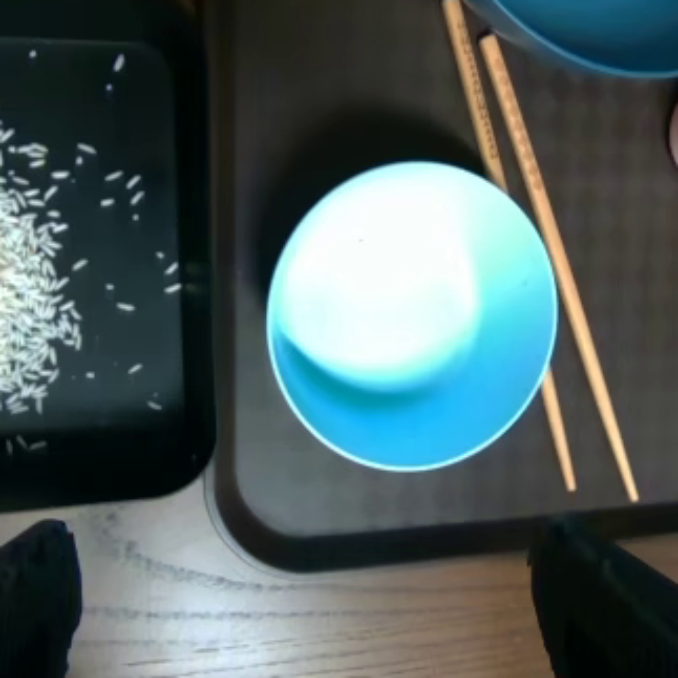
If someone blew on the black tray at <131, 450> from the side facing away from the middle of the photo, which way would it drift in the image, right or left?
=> Right
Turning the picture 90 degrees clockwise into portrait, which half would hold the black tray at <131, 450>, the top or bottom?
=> Top
